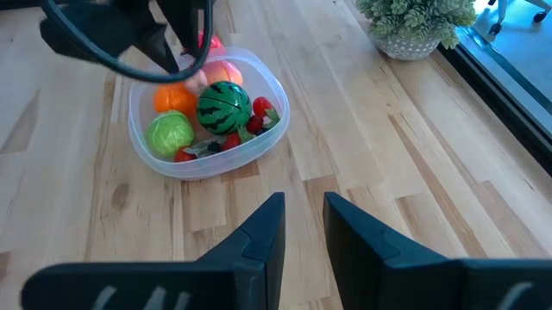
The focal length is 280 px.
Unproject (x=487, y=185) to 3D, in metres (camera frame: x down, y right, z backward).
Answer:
(0.032, 0.231, -0.312)

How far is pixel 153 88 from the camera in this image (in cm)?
33.7

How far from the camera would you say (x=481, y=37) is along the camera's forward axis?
2.339 m

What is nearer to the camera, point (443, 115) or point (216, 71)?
point (216, 71)

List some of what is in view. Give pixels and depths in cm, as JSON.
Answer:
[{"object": "tupperware", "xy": [268, 95], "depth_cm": 34.2}]

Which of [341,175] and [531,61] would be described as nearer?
[341,175]

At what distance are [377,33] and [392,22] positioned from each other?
0.082 feet

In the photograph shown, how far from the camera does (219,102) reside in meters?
0.288

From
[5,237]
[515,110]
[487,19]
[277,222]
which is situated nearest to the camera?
[277,222]

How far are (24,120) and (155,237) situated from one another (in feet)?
0.861

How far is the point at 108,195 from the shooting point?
11.95 inches

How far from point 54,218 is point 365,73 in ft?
1.401

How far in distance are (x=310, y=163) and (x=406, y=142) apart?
12.4cm

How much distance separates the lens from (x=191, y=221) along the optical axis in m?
0.287

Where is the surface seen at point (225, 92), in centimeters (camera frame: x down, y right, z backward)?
(-6.7, -5.8, -29.0)

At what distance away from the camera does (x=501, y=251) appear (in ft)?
0.889

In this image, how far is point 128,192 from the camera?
30.6 cm

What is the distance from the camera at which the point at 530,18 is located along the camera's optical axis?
248.7cm
